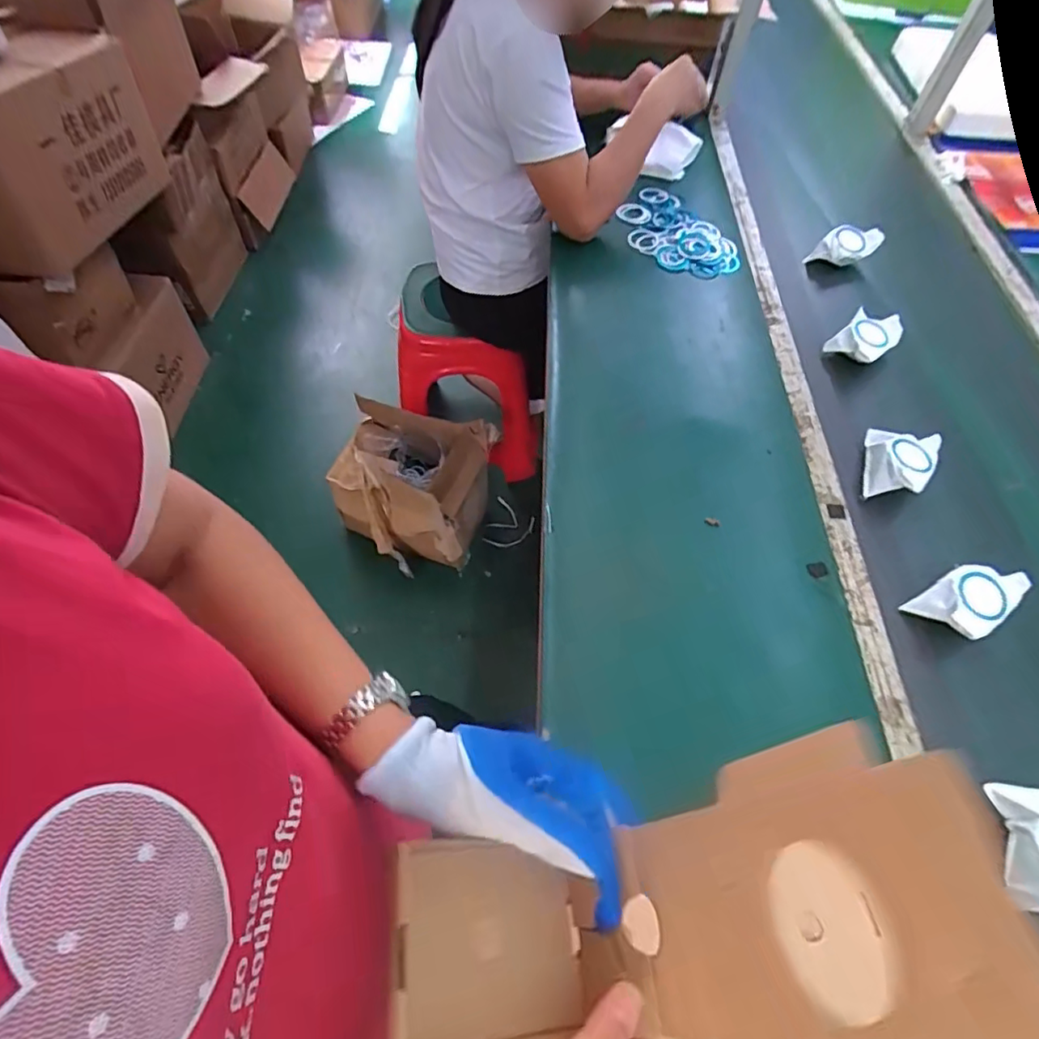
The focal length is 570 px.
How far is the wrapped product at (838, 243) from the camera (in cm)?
100.0
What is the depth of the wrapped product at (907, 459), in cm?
73.9
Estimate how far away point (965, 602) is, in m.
0.61
